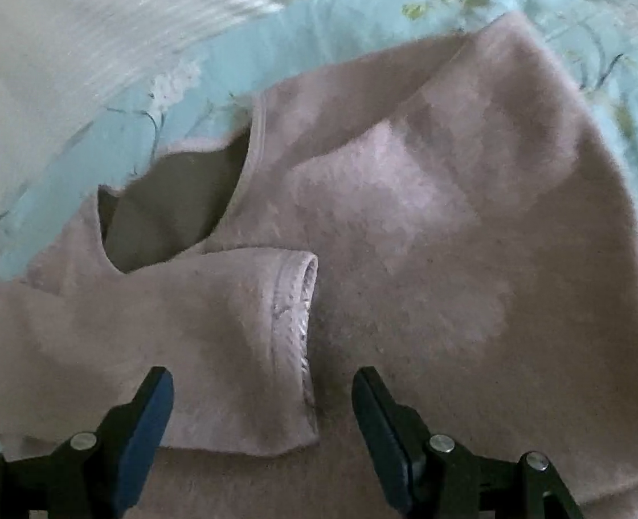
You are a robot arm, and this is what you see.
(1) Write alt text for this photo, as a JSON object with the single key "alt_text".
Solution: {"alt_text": "A soft, dusty-pink garment lies crumpled on light-blue floral fabric, with two dark gripper fingers at the bottom of the view."}
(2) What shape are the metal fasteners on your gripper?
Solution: The metal fasteners on your gripper are round.
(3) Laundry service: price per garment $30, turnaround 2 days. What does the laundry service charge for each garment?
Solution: $30 per garment
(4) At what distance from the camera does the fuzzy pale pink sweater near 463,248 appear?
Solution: Approx. 4.4 in
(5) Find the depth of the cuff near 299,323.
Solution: Approx. 4.8 in
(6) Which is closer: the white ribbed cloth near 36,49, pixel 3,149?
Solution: The white ribbed cloth near 36,49
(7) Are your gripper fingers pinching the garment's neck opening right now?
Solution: No, your fingers aren't gripping the neck opening.
